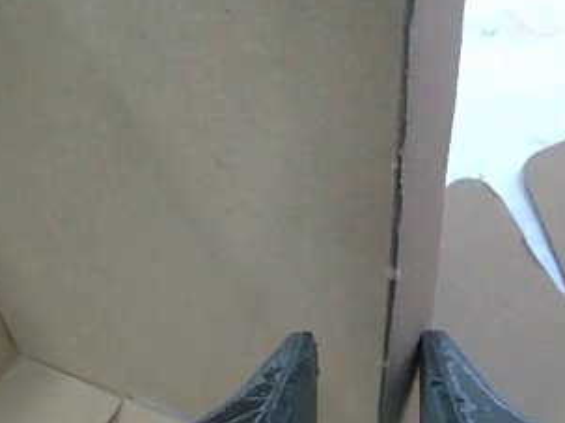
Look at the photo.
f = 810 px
Which is more close to camera, the spot at pixel x=267, y=191 or the spot at pixel x=551, y=313? Measured from the camera, the closer of the spot at pixel x=267, y=191 and the spot at pixel x=551, y=313 is the spot at pixel x=267, y=191.
Please tell me whether the spot at pixel x=189, y=191 or the spot at pixel x=185, y=45 is farther from the camera. Measured from the camera, the farther of the spot at pixel x=189, y=191 and the spot at pixel x=185, y=45 is the spot at pixel x=189, y=191.
Are the camera and the spot at pixel x=75, y=351 separated by more than 0.2 meters? Yes
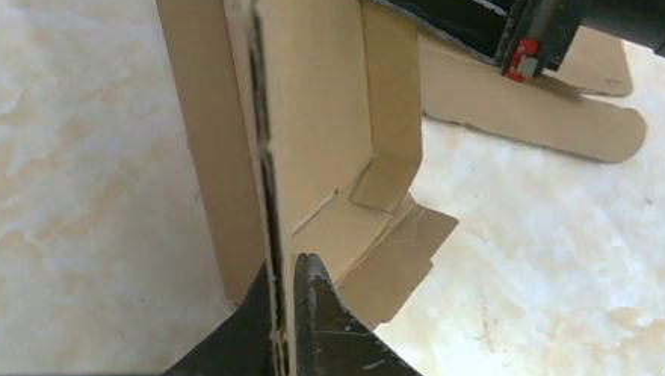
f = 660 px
Which is more close to camera, the spot at pixel x=215, y=375 or the spot at pixel x=310, y=240? Measured from the camera, the closer of the spot at pixel x=215, y=375 and the spot at pixel x=310, y=240 is the spot at pixel x=215, y=375.
Please tell me whether the spot at pixel x=150, y=6 or the spot at pixel x=608, y=248 is farther from the camera. Measured from the camera, the farther of the spot at pixel x=150, y=6 and the spot at pixel x=608, y=248 is the spot at pixel x=608, y=248.
Are the camera and the spot at pixel x=572, y=181 separated by more than 0.2 meters? Yes
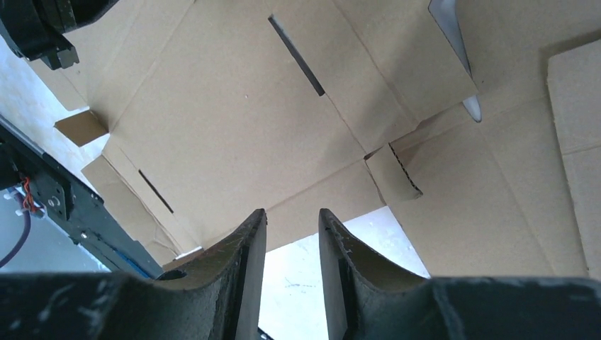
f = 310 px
Which is more close to camera, the spot at pixel x=429, y=230 or the spot at pixel x=16, y=108? Measured from the camera, the closer of the spot at pixel x=429, y=230 and the spot at pixel x=16, y=108 is the spot at pixel x=429, y=230.
Please tell me whether the spot at pixel x=102, y=151 or the spot at pixel x=431, y=204 is farther from the camera. Measured from the camera, the farther of the spot at pixel x=102, y=151 and the spot at pixel x=431, y=204 is the spot at pixel x=102, y=151.
Are the camera and the spot at pixel x=450, y=47 separated by more than 0.3 meters? No
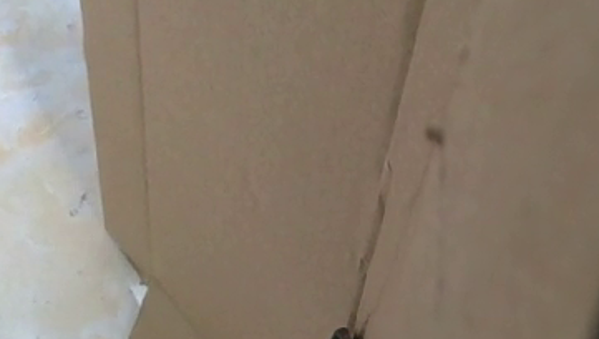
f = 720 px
Please tell me whether the spot at pixel x=14, y=52 or the spot at pixel x=10, y=289 is farther from the camera. Measured from the camera, the farther of the spot at pixel x=14, y=52 and the spot at pixel x=10, y=289 is the spot at pixel x=14, y=52.
Are the camera and the spot at pixel x=0, y=70 separated by more than 0.5 meters? No
